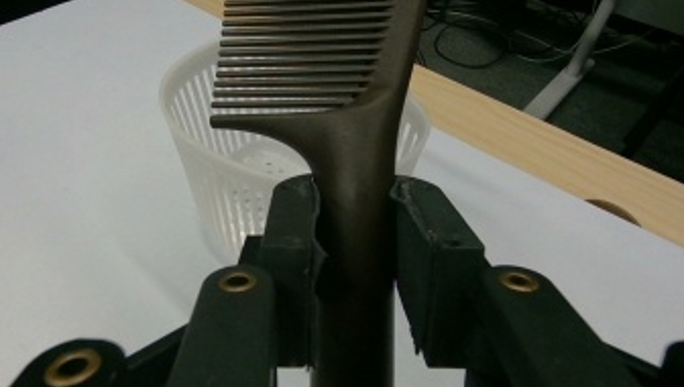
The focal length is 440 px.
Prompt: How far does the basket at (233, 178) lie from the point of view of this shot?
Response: about 198 mm

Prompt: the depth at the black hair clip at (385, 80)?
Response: I can't answer that: there isn't a black hair clip in the photo.

